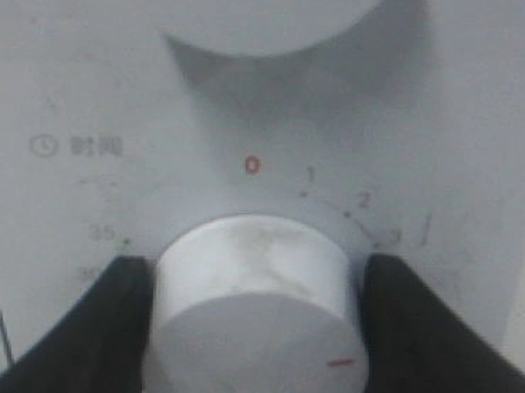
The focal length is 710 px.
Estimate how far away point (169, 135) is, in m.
0.11
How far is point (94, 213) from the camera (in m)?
0.12
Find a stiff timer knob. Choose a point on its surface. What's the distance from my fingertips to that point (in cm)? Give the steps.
Where the fingertips would meet: pixel (250, 306), depth ≈ 12.0 cm
Stiff timer knob: pixel (246, 328), depth ≈ 10.6 cm
Ahead = object depth - fingertip depth = 10.6 - 12.0 = -1.4 cm
Right of the fingertips ≈ -0.1 cm
Down from the fingertips ≈ 0.0 cm
Distance = √(ahead² + right² + down²) = √((-1.4)² + (-0.1)² + 0.0²) = 1.4 cm
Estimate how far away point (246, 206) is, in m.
0.12
